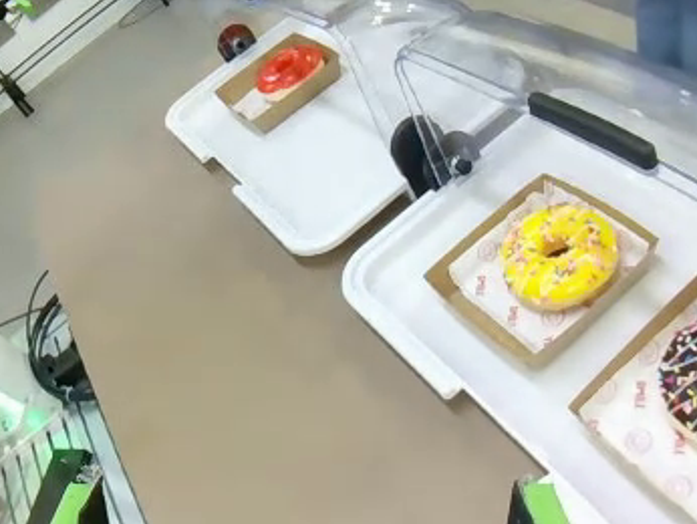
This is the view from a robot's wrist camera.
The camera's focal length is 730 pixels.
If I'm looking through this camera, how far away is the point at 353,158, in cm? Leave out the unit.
76.8
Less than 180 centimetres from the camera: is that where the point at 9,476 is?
Yes
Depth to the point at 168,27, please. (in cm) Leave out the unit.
345.7
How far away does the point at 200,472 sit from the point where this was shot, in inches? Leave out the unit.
23.5
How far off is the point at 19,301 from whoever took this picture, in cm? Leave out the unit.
241.8
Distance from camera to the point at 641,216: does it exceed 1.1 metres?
No
